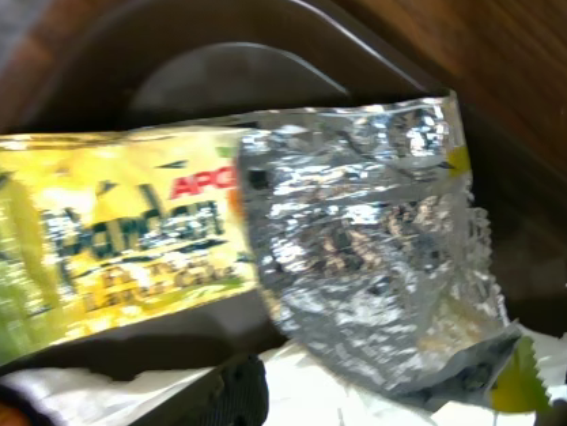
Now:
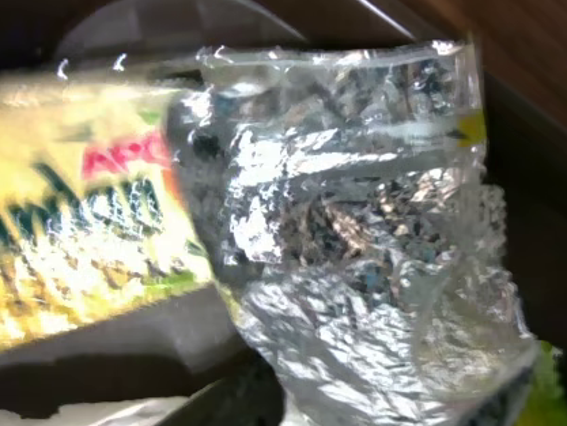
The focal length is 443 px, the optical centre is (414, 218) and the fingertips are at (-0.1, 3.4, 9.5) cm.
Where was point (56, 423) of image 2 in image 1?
[138, 385]
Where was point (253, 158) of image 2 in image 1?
[291, 188]
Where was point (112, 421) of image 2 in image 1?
[179, 384]
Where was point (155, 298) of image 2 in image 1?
[212, 296]
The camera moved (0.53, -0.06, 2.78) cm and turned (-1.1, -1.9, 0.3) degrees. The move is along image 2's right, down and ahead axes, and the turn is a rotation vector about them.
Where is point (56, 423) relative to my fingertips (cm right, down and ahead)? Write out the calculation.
In image 1: (138, 385)
Lens distortion: small
With the camera's turn undone = (138, 385) rotated by (1.1, 1.9, -0.3) degrees = (161, 374)
Parallax in x = 161 − 56 = 105 px
Pixels from centre = 161 − 414 = -253 px
Depth = (focal length × move right − pixels from centre × move ahead) / parallax = (443 × 0.53 − (-253) × 2.78) / 105 = (234.79 − (-703.34)) / 105 = 938.13 / 105 = 8.9 cm
Right of the camera = (x − centre x) × depth / focal length = (56 − 414) × 8.9 / 443 = -7.2 cm
Down from the camera = (y − centre y) × depth / focal length = (423 − 218) × 8.9 / 443 = 4.1 cm
From the fingertips = (right, down, depth) − fingertips = (-7.2, 4.1, 8.9) − (-0.1, 3.4, 9.5) = (-7.1, 0.7, -0.6) cm
If I closed now, would that point be between the fingertips? no
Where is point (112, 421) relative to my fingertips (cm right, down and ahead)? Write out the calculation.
In image 1: (179, 384)
Lens distortion: small
With the camera's turn undone = (179, 384) rotated by (1.1, 1.9, -0.3) degrees = (200, 373)
Parallax in x = 200 − 112 = 88 px
Pixels from centre = 200 − 414 = -214 px
Depth = (focal length × move right − pixels from centre × move ahead) / parallax = (443 × 0.53 − (-214) × 2.78) / 88 = (234.79 − (-594.92)) / 88 = 829.71 / 88 = 9.4 cm
Right of the camera = (x − centre x) × depth / focal length = (112 − 414) × 9.4 / 443 = -6.4 cm
Down from the camera = (y − centre y) × depth / focal length = (421 − 218) × 9.4 / 443 = 4.3 cm
From the fingertips = (right, down, depth) − fingertips = (-6.4, 4.3, 9.4) − (-0.1, 3.4, 9.5) = (-6.3, 0.9, -0.1) cm
If I closed now, would that point be between the fingertips? no
